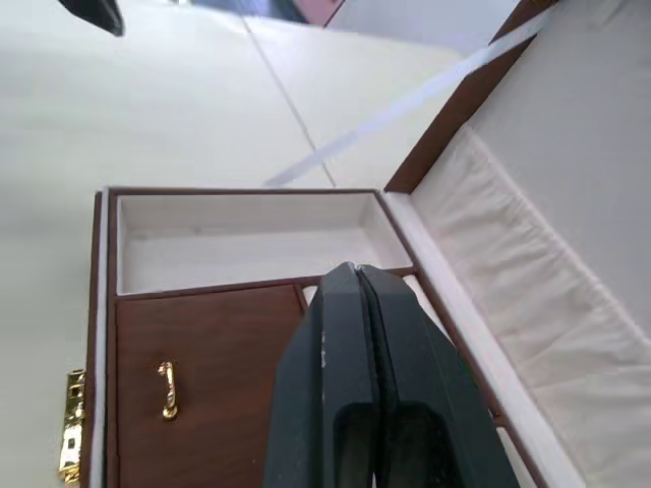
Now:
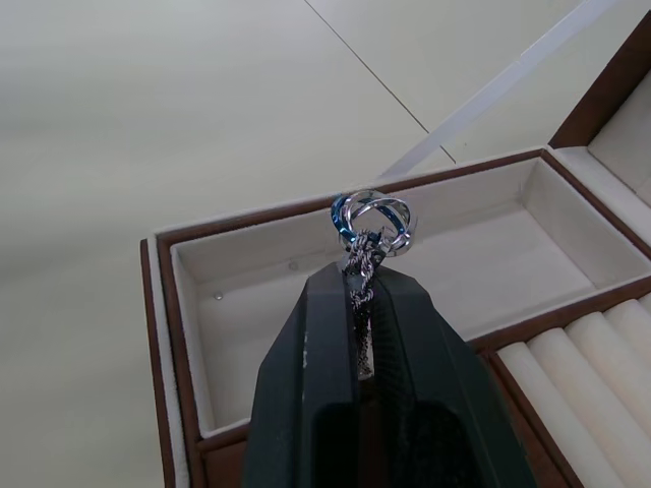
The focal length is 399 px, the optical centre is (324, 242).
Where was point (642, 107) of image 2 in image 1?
[435, 177]
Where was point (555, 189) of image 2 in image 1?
[381, 217]
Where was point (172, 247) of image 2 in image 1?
[118, 198]
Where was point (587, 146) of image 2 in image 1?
[409, 195]
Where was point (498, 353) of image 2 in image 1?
[305, 291]
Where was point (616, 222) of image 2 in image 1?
[406, 240]
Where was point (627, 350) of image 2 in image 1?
hidden
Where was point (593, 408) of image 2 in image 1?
hidden
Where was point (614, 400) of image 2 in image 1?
hidden
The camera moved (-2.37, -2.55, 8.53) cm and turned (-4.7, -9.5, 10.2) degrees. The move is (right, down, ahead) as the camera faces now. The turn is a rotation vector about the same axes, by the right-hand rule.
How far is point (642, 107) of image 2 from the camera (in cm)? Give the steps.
Same point in image 1: (435, 177)
Lens distortion: too large to triangulate
Depth ~ 15.8 cm
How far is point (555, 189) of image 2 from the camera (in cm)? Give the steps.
Same point in image 1: (381, 217)
Lens distortion: small
With the camera's turn undone = (381, 217) rotated by (4.7, 9.5, -10.2) degrees = (443, 166)
Disparity in x = 443 - 555 = -112 px
Pixels from centre = 443 - 324 = 119 px
Depth = (focal length * move right - pixels from centre * move ahead) / disparity = (399 * (-2.37) - 119 * 8.53) / (-112) = (-945.63 - 1015.07) / (-112) = -1960.7 / (-112) = 17.5 cm
